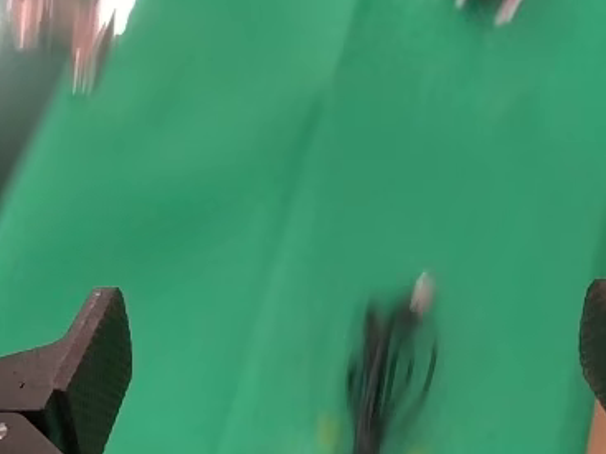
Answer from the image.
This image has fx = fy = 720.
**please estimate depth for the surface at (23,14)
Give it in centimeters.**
About 39.9cm.

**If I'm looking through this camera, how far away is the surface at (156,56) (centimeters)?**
That's 41.1cm.

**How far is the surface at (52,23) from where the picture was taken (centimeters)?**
40.2cm or so.

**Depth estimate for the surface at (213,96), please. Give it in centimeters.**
About 41.4cm.

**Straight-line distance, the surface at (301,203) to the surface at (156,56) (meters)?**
I get 0.116m.

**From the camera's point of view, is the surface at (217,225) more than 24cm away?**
Yes.

